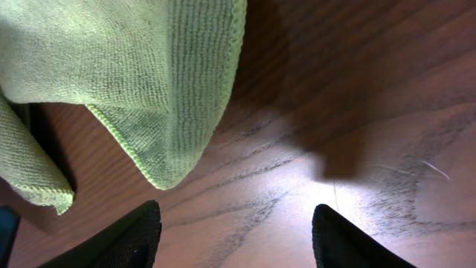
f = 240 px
The lateral and vertical move bringing the gripper in line with the light green cloth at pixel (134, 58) is 4.9 cm left and 5.6 cm up.
The light green cloth has a depth from the camera of 11.6 cm.
